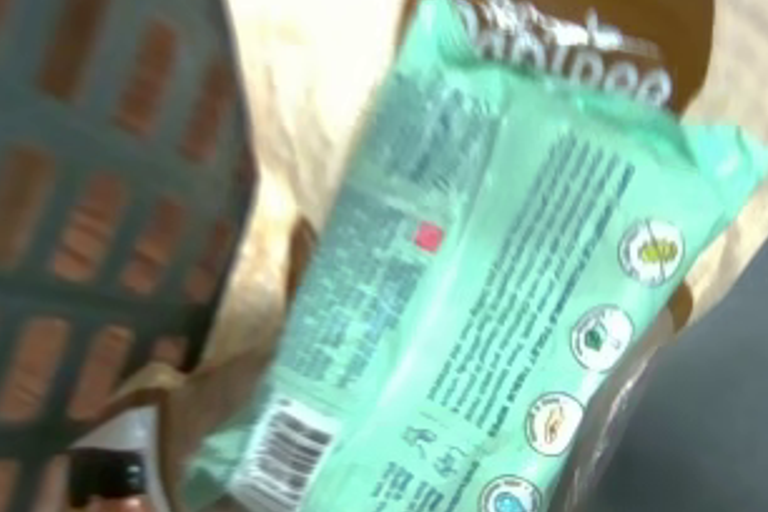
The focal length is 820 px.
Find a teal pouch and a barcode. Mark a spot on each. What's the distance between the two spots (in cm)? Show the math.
Teal pouch: at (535, 199), depth ≈ 16.4 cm
Barcode: at (289, 445), depth ≈ 17.5 cm
Gap across the image ≈ 7.2 cm
Depth gap = 17.5 − 16.4 = 1.1 cm
Distance = √(gap across the image² + depth gap²) = √(7.2² + 1.1²) = 7.3 cm
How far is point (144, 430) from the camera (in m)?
0.214
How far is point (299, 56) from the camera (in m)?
0.190
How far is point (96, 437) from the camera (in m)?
0.211
